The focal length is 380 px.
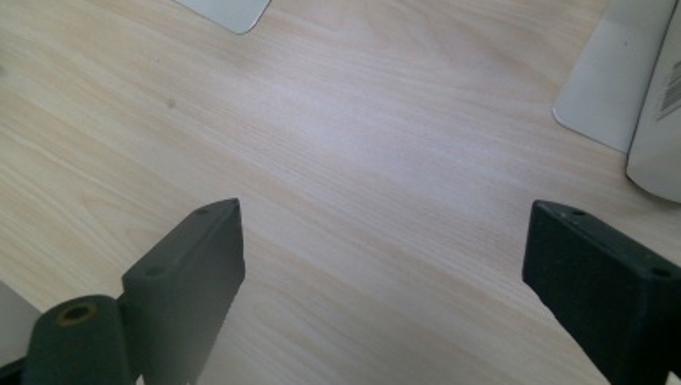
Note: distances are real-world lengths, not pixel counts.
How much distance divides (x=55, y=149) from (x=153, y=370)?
250 millimetres

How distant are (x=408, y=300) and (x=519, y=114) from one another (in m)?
0.11

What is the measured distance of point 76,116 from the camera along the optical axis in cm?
25.6

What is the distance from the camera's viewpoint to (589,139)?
0.18 m

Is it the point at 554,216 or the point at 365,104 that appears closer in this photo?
the point at 554,216

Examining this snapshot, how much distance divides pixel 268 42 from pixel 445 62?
0.344 ft

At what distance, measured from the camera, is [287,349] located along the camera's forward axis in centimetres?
19.5

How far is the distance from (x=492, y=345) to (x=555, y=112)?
0.12 m

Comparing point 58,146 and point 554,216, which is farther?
point 58,146

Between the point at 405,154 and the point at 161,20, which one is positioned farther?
the point at 161,20

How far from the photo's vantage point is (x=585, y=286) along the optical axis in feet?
0.25

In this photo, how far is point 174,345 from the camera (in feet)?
0.23

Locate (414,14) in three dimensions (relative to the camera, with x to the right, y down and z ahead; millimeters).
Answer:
(41, -99, 211)

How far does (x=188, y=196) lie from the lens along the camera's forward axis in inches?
8.84

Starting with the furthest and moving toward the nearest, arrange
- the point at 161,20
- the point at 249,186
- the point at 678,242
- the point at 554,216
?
the point at 161,20 → the point at 249,186 → the point at 678,242 → the point at 554,216

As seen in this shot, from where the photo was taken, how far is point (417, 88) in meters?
0.20

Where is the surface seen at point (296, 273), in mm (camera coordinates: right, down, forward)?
(-23, 43, 201)

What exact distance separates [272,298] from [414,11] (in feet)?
0.57

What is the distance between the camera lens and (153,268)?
0.07 metres

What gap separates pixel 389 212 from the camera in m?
0.20

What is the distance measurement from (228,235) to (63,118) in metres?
0.24

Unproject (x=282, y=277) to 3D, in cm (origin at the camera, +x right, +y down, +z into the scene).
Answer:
(-3.0, 4.5, 20.2)

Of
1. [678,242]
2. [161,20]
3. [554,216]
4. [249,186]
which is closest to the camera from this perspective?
[554,216]
